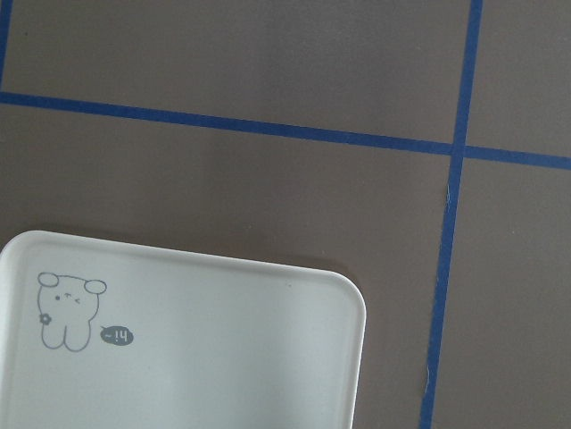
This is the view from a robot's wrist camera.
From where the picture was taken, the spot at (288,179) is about 0.351 m away.
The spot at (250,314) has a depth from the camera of 0.348 m.
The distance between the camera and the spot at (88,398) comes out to 0.351 m.
